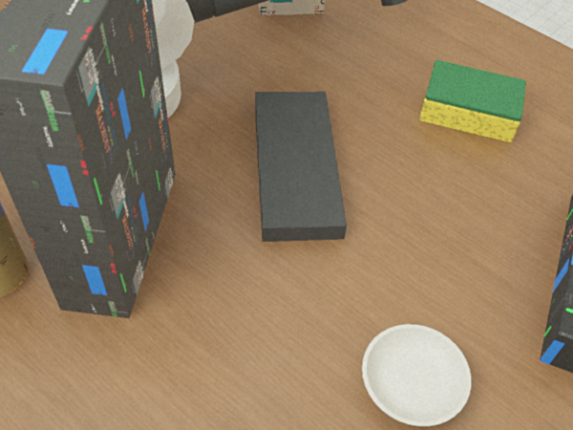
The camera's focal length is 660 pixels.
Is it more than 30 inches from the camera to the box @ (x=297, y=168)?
No.
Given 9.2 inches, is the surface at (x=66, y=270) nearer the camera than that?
No.
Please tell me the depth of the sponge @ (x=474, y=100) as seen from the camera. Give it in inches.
The range from the camera to the sponge @ (x=474, y=100) is 26.0 inches.
